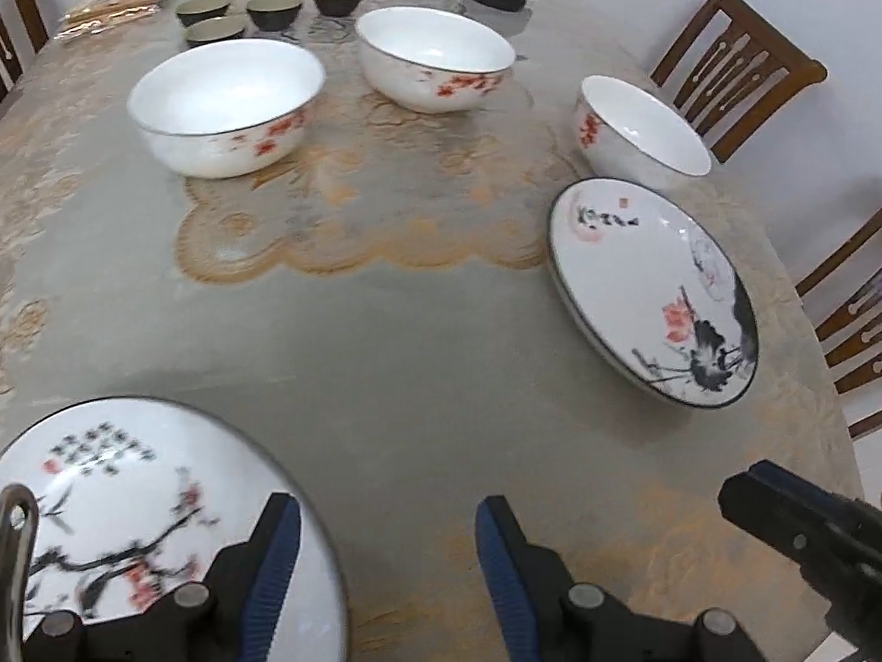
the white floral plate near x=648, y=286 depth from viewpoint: 28 cm
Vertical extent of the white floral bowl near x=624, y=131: 6 cm
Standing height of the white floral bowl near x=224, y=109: 6 cm
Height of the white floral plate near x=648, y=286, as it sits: 3 cm
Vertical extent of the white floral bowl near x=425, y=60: 6 cm
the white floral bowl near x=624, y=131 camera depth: 33 cm
